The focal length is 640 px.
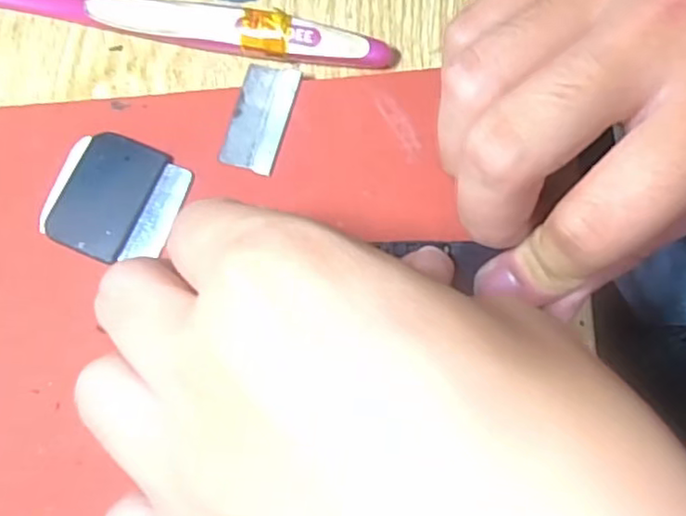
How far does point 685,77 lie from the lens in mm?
143

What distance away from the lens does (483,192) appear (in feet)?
0.52

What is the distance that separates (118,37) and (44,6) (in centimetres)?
3.0

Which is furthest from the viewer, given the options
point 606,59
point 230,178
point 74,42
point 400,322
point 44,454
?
point 74,42

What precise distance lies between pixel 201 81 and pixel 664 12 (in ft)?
0.50

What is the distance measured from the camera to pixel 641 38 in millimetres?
143

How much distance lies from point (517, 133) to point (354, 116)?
3.28 inches

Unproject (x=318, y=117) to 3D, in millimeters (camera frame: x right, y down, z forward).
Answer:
(-8, -48, 219)

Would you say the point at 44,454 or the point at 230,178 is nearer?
the point at 44,454

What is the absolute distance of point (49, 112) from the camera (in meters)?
0.22

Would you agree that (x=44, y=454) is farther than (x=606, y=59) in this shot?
Yes

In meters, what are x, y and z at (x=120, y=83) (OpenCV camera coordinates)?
(-0.080, -0.063, 0.232)

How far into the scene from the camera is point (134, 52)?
23.4 centimetres

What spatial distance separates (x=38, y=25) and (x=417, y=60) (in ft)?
0.46

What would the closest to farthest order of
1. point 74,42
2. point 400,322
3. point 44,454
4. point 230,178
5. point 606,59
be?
point 400,322 < point 606,59 < point 44,454 < point 230,178 < point 74,42

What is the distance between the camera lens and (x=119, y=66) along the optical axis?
0.766 feet

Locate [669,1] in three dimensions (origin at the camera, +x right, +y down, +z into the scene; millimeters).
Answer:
(72, -56, 141)

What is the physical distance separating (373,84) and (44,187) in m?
0.12

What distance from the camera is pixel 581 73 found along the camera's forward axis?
5.64 inches

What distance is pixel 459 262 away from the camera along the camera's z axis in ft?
0.64

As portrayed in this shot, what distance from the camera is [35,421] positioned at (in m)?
0.19

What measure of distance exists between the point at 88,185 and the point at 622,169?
158 mm
